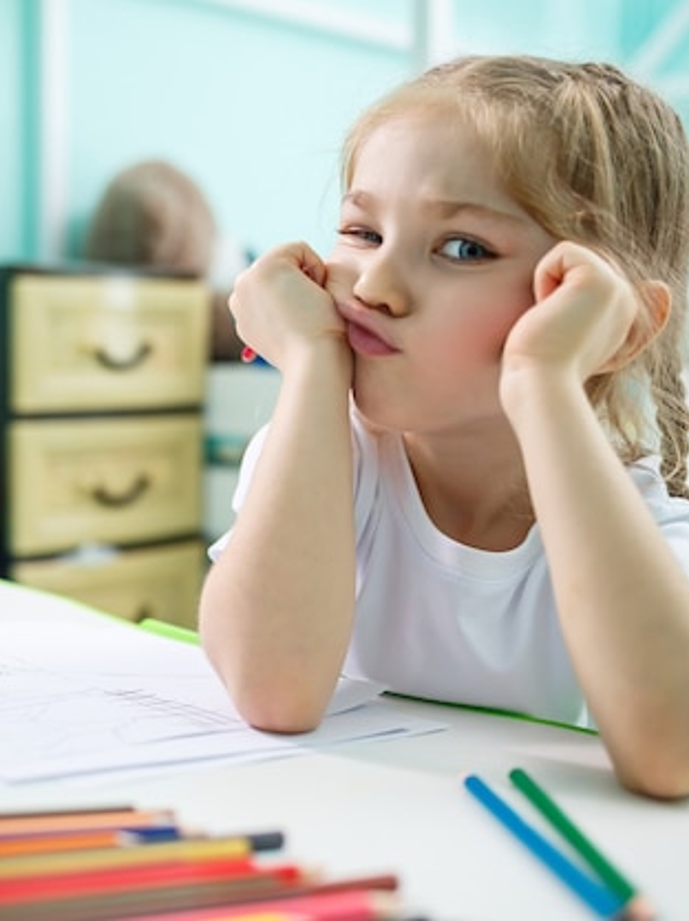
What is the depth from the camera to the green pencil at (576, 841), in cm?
44.0
